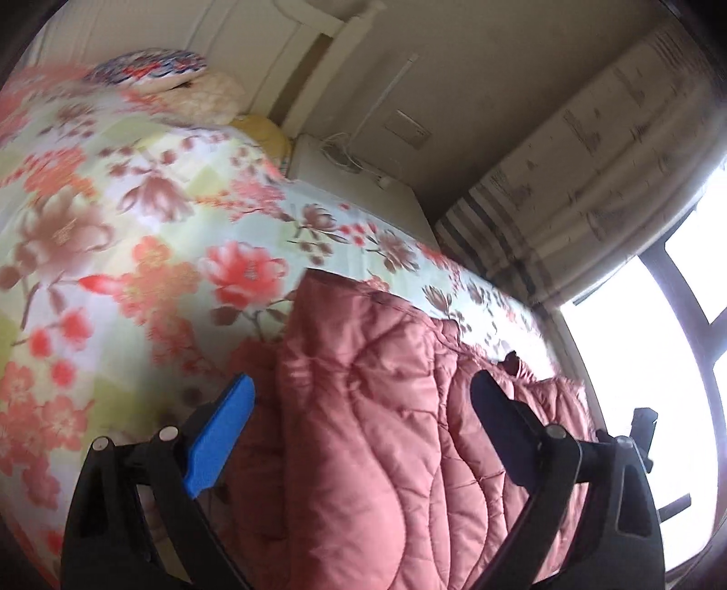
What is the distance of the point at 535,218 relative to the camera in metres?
0.734

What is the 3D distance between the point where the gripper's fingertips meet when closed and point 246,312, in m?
0.110

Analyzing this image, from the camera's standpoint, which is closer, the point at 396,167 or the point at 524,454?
the point at 524,454

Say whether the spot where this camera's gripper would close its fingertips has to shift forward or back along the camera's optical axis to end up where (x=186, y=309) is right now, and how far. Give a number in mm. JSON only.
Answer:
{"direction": "forward", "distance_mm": 32}

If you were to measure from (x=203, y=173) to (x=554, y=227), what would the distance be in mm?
841

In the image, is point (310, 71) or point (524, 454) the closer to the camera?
point (524, 454)

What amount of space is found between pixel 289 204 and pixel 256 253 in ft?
0.314

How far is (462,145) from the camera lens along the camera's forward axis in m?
0.914

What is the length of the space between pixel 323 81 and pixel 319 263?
753mm

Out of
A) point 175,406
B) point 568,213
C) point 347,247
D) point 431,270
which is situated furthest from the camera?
point 568,213

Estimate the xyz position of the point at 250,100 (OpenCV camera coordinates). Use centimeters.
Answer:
(-35.2, -63.1, 67.0)

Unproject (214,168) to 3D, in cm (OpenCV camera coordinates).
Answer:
(-14.5, -12.9, 22.7)

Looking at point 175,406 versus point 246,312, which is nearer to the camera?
point 175,406

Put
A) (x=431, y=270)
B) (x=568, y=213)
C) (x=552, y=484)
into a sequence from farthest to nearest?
(x=568, y=213) → (x=431, y=270) → (x=552, y=484)

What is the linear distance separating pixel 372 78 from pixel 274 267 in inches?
32.70

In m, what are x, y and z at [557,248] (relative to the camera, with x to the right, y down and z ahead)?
(0.564, -0.146, 0.661)

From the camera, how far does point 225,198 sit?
0.764ft

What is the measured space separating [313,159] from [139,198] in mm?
684

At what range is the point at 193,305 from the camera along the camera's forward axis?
0.168m

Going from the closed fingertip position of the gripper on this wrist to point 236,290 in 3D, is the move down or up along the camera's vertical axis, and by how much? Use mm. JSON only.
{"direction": "up", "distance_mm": 42}

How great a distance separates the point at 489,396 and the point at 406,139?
1014 millimetres

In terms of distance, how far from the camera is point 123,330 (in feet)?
0.382

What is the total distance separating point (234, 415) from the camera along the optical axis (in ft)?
0.283

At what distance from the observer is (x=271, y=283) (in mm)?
225

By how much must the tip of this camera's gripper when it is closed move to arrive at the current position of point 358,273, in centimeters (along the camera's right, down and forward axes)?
(-0.3, -6.2, 17.1)

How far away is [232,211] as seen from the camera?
0.774 feet

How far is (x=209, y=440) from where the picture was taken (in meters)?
0.067
